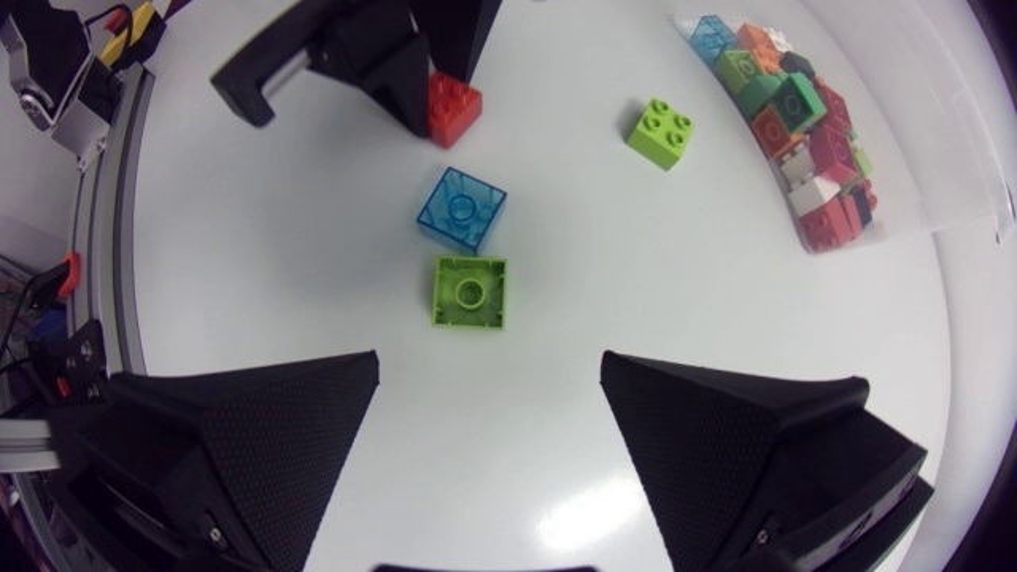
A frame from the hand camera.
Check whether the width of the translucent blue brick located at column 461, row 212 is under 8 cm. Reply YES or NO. YES
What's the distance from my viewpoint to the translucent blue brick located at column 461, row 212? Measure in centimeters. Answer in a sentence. That's 17.0 cm.
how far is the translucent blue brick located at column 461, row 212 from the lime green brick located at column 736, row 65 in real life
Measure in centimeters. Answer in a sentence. That's roughly 23.0 cm.
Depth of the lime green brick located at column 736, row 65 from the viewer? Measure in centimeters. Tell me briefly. Maybe 19.0 cm.
